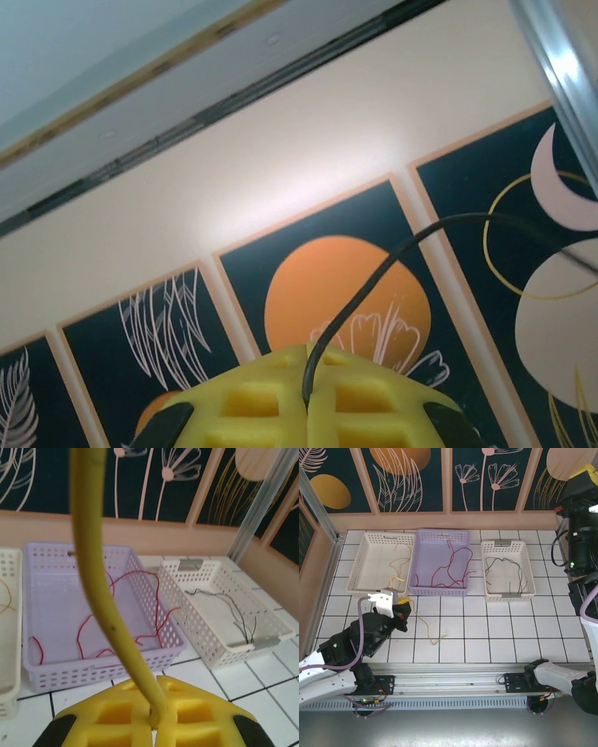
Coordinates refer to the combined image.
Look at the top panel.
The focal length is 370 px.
[request] Let me know the depth of the surface at [576, 77]. Measure in mm. Roughly is fine. Leave out the unit.
[reply] 488
[request] Along the viewing direction, how far away is the surface at [335, 274] (mm)? Roughly is fine. Leave out the unit.
[reply] 590
[request] Would you say the surface at [30, 415] is behind the patterned wall at [244, 281], depth-wise, from the camera's view? Yes or no?
[reply] yes
[request] distance camera the surface at [375, 159]
Measure in mm. Roughly is fine. Leave out the unit.
[reply] 571
[request] What's the depth of the surface at [390, 163] in this frame (mm)? Roughly is fine. Leave out the unit.
[reply] 567
[request] Looking at this photo, what's the depth of the surface at [479, 225] (mm)? Roughly is fine. Leave out the unit.
[reply] 548
[request] Estimate the distance between the camera and the surface at [263, 331]. Measure in mm. Roughly is fine. Leave out the unit.
[reply] 617
[request] Give the 3D distance separating the surface at [576, 77] and the patterned wall at [244, 281]. Measure in mm. Roughly is fine. Leave out the unit.
[reply] 562
